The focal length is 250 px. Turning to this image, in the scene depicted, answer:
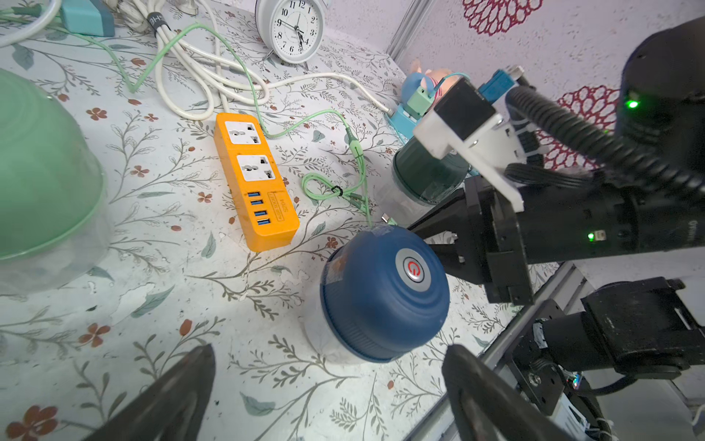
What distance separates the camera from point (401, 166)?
0.33m

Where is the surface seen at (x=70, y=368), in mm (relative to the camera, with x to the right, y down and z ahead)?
(-165, 88, 153)

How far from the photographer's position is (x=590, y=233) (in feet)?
0.52

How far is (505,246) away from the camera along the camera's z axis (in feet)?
0.56

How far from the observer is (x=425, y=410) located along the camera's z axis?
0.23m

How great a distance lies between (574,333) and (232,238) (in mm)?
416

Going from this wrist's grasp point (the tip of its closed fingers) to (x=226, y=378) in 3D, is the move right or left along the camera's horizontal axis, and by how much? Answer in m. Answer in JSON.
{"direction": "left", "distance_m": 0.081}

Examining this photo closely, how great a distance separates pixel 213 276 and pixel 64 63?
0.913 feet

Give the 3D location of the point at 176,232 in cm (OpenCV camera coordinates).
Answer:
(-14.3, 1.1, 22.2)

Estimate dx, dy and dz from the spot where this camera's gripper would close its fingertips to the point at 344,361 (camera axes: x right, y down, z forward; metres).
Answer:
(0.007, 0.062, 0.112)

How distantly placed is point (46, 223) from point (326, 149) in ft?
1.00

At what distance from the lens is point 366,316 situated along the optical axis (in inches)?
6.10

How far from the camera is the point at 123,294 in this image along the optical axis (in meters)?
0.18

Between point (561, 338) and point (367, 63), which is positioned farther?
point (367, 63)

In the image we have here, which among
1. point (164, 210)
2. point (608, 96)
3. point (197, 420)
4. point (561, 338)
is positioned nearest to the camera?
point (197, 420)

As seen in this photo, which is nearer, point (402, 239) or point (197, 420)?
point (197, 420)

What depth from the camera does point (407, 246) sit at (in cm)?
17.3

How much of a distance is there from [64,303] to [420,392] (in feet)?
0.97

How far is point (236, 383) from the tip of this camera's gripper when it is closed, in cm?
13.3

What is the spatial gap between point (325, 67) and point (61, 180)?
503mm

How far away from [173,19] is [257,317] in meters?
0.45

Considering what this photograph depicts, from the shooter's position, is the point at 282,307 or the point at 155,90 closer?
the point at 282,307

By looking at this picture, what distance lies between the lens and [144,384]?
6.42 inches

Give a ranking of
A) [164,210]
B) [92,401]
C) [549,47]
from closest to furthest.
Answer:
[92,401]
[164,210]
[549,47]

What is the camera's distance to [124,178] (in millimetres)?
228

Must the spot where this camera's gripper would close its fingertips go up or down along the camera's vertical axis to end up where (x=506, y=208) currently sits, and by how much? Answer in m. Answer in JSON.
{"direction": "up", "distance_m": 0.057}

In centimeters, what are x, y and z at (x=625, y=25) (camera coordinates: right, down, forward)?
(54.1, -33.5, 45.9)
